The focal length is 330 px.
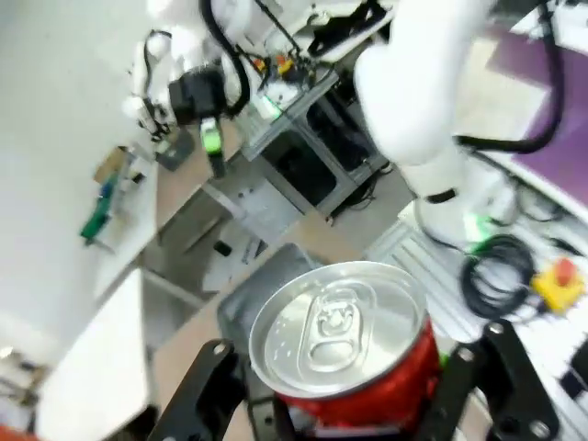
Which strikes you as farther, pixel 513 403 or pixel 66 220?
pixel 66 220

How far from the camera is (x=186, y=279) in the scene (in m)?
2.529

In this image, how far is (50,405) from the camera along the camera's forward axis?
3.596ft

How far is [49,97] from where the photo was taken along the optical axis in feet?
6.925

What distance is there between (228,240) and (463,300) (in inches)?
78.29

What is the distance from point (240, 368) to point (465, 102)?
82.4 cm

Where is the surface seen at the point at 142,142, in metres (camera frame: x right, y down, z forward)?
(-1.293, -0.708, 2.577)

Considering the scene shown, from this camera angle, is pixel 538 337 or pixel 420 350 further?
pixel 538 337

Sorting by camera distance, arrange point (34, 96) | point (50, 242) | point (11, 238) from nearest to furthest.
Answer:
1. point (11, 238)
2. point (50, 242)
3. point (34, 96)

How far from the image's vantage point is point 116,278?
5.107 ft

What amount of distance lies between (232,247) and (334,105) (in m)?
1.184

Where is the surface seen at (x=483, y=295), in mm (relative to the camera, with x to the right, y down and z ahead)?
(344, 126, 529)

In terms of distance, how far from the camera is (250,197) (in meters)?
1.785

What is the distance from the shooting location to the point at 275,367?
0.089 metres

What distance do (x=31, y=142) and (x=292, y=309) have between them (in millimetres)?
3141

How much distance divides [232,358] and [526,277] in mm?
582

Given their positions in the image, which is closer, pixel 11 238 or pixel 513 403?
pixel 513 403

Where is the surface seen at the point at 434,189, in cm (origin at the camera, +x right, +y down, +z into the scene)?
(23.6, -6.1, 52.7)

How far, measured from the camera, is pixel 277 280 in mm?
651

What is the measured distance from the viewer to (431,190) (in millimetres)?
532

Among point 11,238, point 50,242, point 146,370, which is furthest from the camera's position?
point 50,242

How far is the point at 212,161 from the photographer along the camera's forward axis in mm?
428

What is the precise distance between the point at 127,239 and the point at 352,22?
1.632 m
